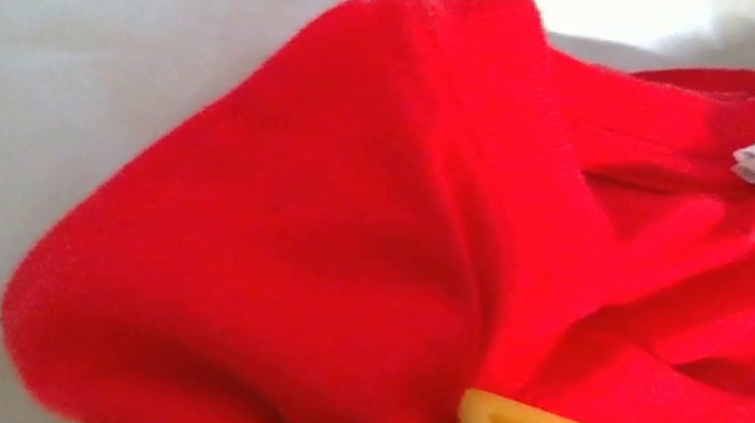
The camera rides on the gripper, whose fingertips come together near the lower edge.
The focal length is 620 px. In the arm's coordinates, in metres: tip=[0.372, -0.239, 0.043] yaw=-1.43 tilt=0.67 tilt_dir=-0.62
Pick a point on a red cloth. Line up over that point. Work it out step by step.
Red cloth: at (435, 206)
Where the gripper would land: (348, 416)
Gap right in the picture: about 0.008 m
Gap up in the picture: about 0.032 m
Picture right, in the arm's axes = (cos(yaw), sin(yaw)) = (cos(-1.43), sin(-1.43)) = (0.140, -0.990)
Picture up, in the arm's axes = (-sin(yaw), cos(yaw)) = (0.990, 0.140)
Move = gap right * picture right + gap up * picture up = 0.008 * (0.140, -0.990) + 0.032 * (0.990, 0.140) = (0.033, -0.003) m
New position = tip + move = (0.372, -0.239) + (0.033, -0.003) = (0.405, -0.242) m
Distance to move = sqrt(0.033^2 + (-0.003)^2) = 0.033 m
Lined up to begin with (within 0.02 m)? 0.033 >= 0.02, so no
